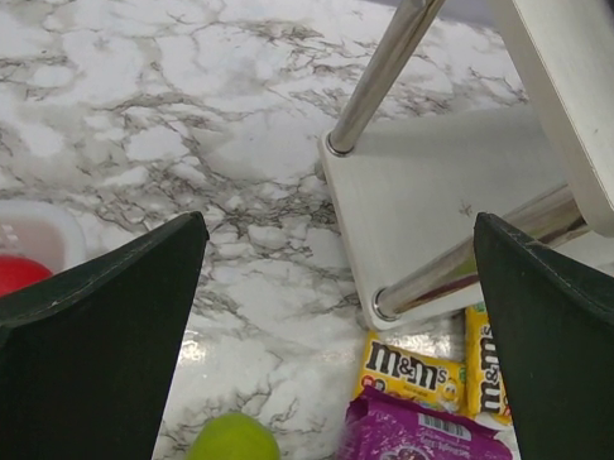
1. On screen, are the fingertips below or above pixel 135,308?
above
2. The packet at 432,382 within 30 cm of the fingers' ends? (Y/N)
N
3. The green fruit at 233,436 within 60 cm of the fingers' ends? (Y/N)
Y
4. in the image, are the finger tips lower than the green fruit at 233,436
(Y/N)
N
